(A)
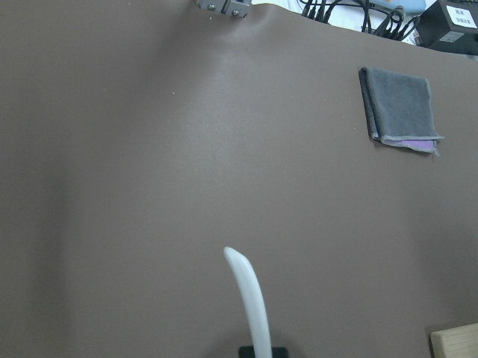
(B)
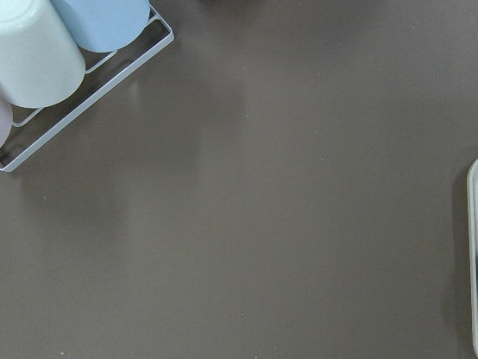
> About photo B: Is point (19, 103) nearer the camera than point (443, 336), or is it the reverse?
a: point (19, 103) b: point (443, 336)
a: point (19, 103)
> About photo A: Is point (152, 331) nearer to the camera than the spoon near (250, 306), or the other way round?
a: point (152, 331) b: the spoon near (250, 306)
b: the spoon near (250, 306)
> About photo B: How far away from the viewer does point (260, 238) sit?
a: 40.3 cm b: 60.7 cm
a: 40.3 cm
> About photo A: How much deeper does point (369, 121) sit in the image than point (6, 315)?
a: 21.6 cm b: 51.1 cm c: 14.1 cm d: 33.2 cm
a: 21.6 cm
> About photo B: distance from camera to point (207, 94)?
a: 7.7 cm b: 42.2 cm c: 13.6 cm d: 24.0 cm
b: 42.2 cm
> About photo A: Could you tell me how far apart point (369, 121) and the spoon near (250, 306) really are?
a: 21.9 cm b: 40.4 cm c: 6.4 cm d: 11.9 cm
b: 40.4 cm
